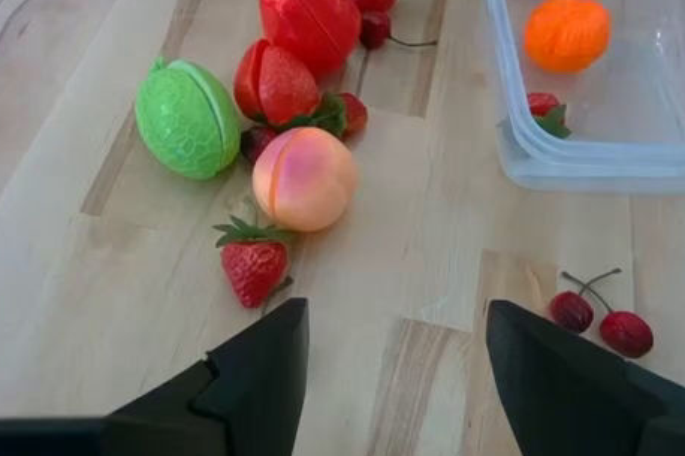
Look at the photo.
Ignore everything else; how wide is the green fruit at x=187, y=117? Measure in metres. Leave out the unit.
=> 0.060
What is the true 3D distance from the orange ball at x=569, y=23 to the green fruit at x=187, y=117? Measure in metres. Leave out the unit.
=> 0.231
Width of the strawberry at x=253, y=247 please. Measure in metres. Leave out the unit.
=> 0.031
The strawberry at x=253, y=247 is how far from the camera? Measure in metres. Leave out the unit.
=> 0.234
